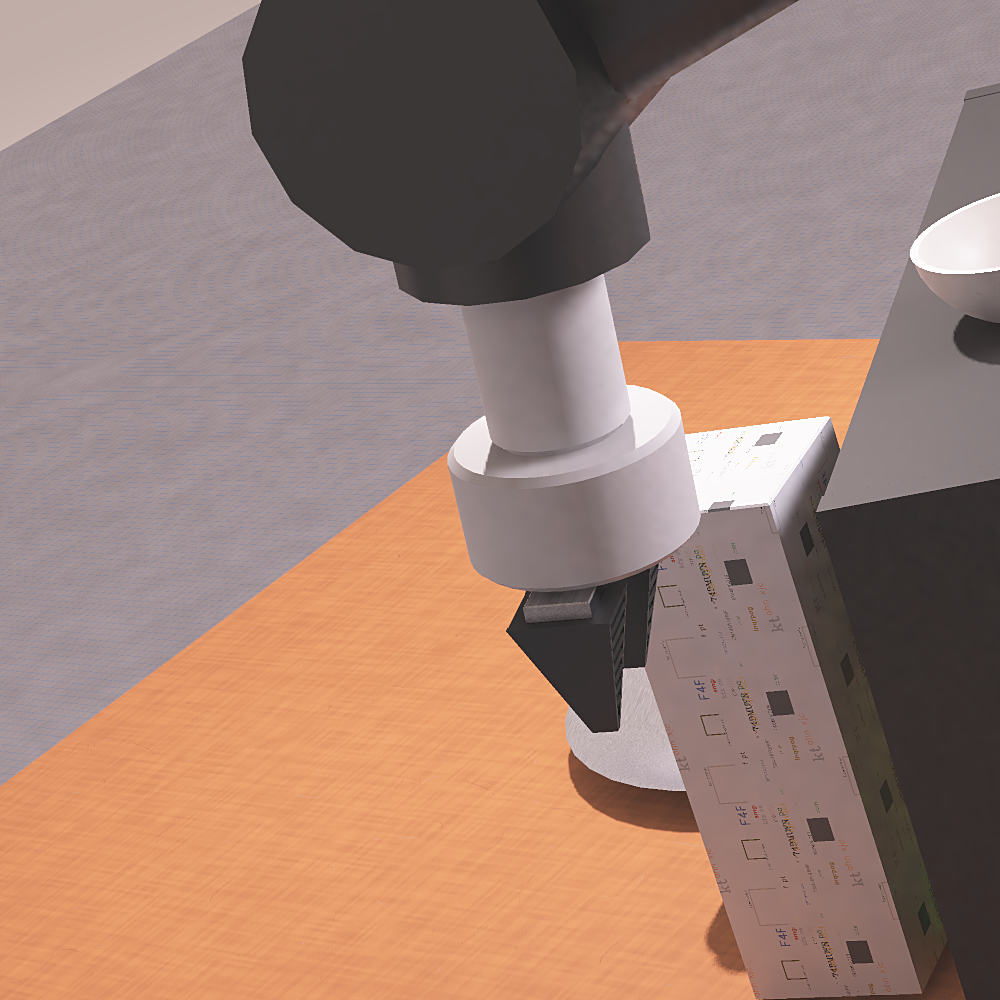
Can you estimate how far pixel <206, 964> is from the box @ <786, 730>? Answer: approx. 35 centimetres
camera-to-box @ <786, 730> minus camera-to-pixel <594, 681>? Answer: approx. 16 centimetres
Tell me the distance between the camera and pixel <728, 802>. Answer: approx. 120 centimetres
